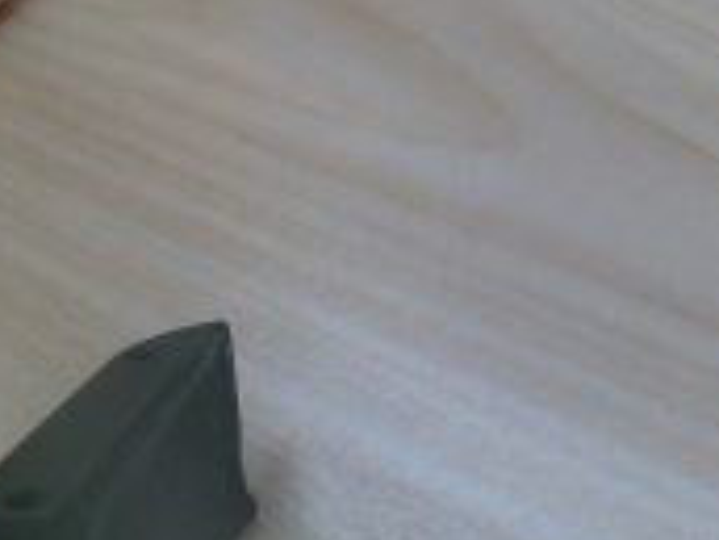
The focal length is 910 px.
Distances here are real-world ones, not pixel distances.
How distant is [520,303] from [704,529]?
0.154 ft

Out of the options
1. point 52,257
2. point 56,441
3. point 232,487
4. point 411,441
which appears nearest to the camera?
point 56,441

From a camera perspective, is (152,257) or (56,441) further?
(152,257)

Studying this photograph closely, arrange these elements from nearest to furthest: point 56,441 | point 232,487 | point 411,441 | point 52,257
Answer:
point 56,441, point 232,487, point 411,441, point 52,257

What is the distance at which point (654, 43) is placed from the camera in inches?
6.86

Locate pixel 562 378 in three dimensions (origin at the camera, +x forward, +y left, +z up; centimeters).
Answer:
(14.2, -3.3, -1.7)

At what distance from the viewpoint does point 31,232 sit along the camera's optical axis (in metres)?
0.180

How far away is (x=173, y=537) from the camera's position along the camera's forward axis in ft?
0.282

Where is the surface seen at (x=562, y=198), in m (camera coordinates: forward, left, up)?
(0.160, -0.036, 0.013)

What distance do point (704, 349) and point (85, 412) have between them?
0.096 metres

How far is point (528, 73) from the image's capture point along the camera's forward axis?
177 mm

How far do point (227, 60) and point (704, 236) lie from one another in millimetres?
102

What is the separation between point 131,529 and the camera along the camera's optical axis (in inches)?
3.05

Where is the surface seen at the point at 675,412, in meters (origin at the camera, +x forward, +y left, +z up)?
(0.135, -0.049, -0.022)

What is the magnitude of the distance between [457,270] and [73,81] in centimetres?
9.4

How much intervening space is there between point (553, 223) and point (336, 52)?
0.061m

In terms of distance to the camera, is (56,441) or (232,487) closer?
(56,441)

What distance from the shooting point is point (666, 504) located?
12.8 centimetres

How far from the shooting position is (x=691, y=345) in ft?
0.459

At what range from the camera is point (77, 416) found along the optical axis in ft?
0.276

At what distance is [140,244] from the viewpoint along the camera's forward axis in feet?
0.569

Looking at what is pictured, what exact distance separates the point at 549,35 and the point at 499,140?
0.092 ft

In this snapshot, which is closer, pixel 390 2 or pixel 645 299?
pixel 645 299
